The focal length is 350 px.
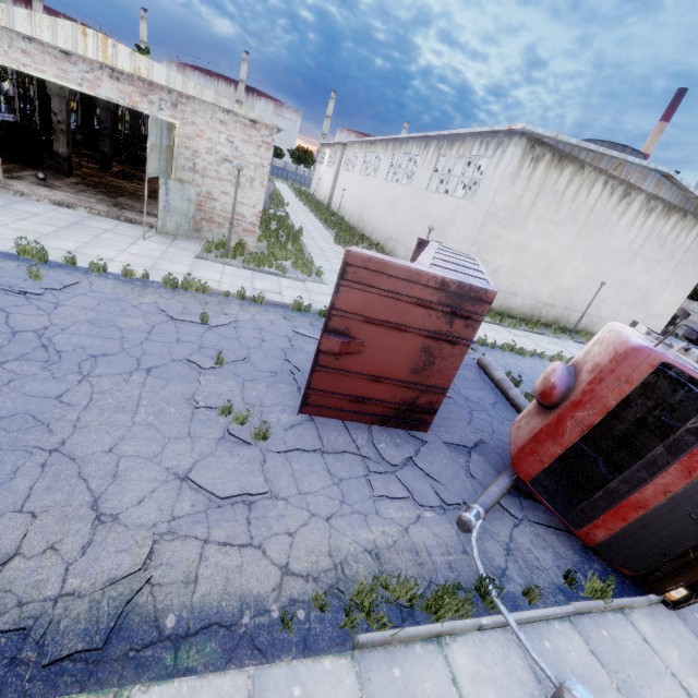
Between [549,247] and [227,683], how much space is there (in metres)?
20.4

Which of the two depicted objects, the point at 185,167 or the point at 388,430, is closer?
the point at 388,430

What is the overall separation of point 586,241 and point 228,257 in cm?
1788

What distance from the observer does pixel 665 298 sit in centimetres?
2172

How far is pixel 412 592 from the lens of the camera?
13.4ft

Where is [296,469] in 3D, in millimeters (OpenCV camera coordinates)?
(-802, 1828, 5293)

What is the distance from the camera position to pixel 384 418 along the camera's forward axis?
6719 millimetres

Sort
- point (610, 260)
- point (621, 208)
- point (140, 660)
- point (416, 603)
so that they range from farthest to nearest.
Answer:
point (610, 260) → point (621, 208) → point (416, 603) → point (140, 660)

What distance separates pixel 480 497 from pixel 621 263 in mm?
20458

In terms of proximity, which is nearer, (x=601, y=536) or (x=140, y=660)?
(x=140, y=660)

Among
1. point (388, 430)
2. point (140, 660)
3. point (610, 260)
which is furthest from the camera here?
point (610, 260)

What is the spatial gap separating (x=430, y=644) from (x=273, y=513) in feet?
7.42

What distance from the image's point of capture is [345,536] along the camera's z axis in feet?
14.9

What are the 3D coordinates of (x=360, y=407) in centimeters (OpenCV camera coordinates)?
(21, 110, 655)

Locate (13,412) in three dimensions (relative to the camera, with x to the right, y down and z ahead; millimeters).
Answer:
(-4512, 858, 4695)

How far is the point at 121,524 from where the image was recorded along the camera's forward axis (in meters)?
3.86

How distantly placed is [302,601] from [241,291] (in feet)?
27.5

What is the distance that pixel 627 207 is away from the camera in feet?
58.6

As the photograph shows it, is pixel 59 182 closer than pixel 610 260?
Yes

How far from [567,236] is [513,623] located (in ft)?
62.3

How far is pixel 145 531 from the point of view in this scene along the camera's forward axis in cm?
379

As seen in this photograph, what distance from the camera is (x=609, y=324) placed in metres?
6.02

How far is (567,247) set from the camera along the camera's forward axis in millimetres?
18188
